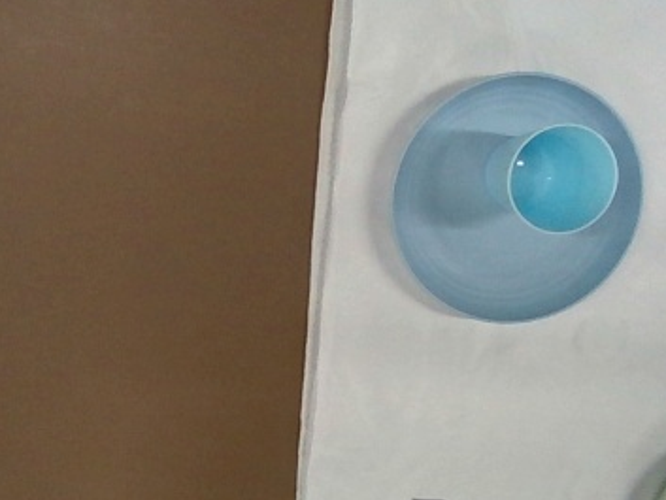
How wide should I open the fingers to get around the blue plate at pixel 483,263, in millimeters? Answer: roughly 195 millimeters
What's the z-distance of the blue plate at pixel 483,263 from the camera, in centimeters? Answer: Estimated at 59.8 centimeters.
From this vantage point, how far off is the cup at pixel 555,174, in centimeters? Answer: Looks like 55.4 centimeters.
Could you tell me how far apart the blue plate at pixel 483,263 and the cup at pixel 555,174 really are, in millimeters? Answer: ~90 millimeters
